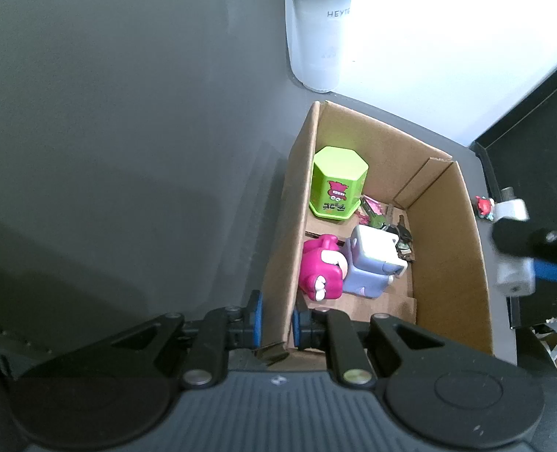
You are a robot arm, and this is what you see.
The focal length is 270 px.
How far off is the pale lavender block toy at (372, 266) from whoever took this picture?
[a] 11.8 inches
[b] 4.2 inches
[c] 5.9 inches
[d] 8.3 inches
d
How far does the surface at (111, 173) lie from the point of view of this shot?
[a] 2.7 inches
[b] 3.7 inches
b
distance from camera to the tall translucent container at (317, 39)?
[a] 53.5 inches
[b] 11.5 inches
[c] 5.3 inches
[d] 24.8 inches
b
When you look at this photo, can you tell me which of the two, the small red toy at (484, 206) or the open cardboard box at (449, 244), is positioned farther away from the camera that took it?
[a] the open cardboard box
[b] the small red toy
b
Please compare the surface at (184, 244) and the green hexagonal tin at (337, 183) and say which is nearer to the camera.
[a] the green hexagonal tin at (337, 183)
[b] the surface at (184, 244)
b
